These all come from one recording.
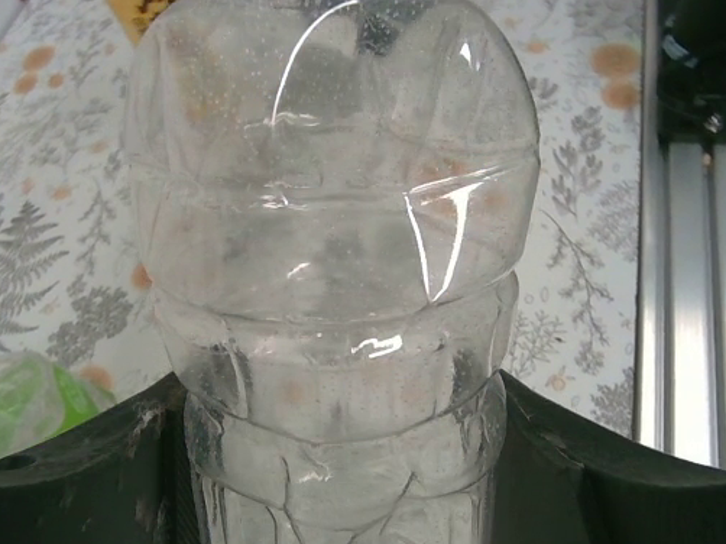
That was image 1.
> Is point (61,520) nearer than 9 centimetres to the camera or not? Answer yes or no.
Yes.
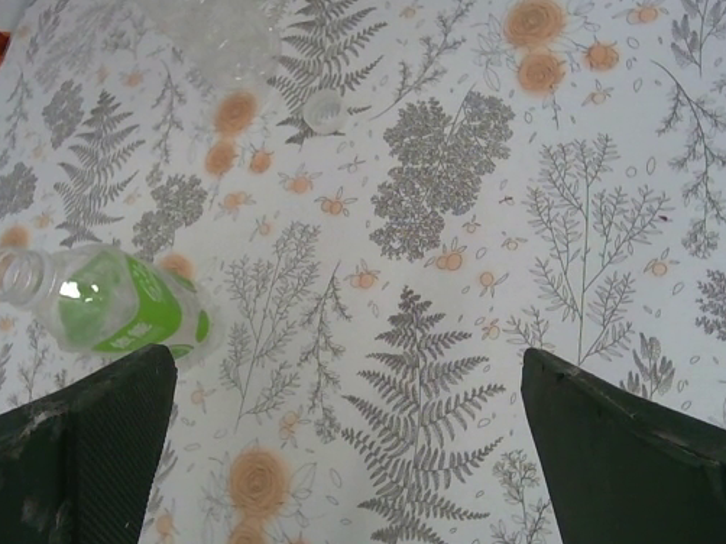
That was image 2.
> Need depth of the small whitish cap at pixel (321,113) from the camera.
43.0 centimetres.
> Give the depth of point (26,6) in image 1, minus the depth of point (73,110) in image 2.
15.4 centimetres.
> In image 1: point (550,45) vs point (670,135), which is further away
Point (550,45).
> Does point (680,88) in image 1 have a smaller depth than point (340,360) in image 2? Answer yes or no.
No.
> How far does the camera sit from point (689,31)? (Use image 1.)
44.7 centimetres.
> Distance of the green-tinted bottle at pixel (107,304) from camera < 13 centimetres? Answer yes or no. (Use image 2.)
No.
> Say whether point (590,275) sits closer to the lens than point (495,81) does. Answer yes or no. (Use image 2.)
Yes.
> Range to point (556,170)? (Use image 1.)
44.7 centimetres.
